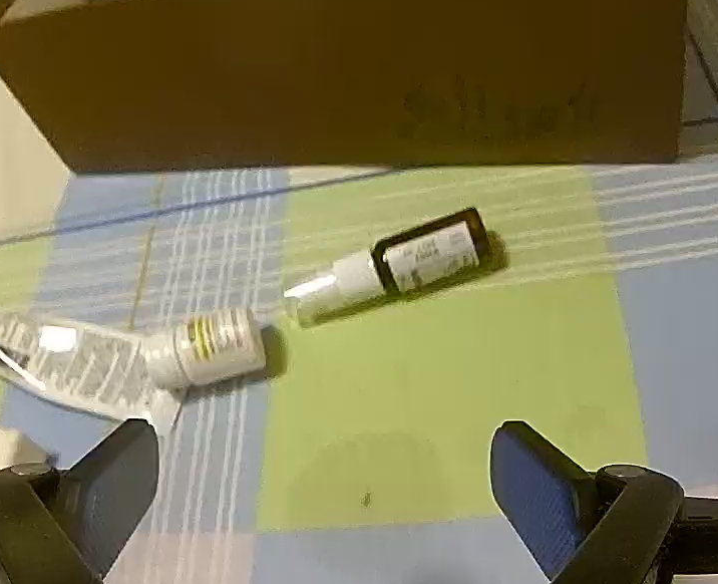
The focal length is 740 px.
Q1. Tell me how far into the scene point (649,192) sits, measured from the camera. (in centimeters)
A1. Around 32.0cm.

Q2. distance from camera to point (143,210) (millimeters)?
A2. Around 400mm.

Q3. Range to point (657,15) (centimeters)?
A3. Around 25.6cm.

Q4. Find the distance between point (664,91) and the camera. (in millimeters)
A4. Around 289mm.

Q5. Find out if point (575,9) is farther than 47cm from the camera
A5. No.

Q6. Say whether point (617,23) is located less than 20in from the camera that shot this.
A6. Yes.

